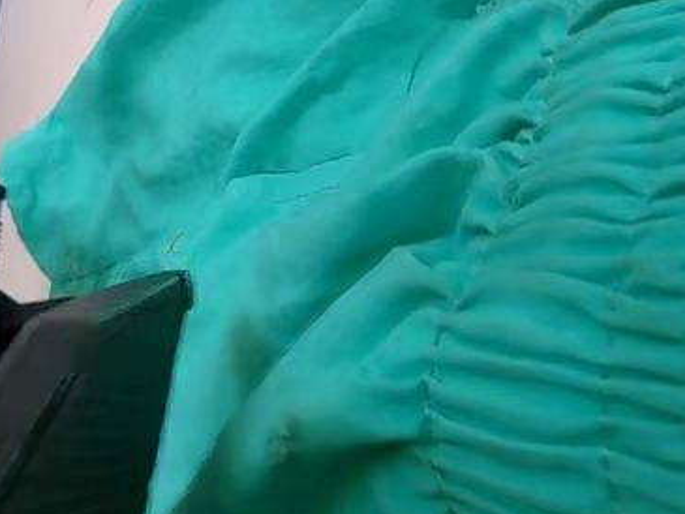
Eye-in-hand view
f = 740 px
point [620, 291] depth from viewpoint: 0.06 m
depth at point [188, 21]: 0.19 m
depth reading for point [276, 62]: 0.17 m
point [599, 136] vs point [205, 227] nearer: point [599, 136]
point [340, 359] camera range: 0.09 m
point [14, 308] camera depth: 0.26 m
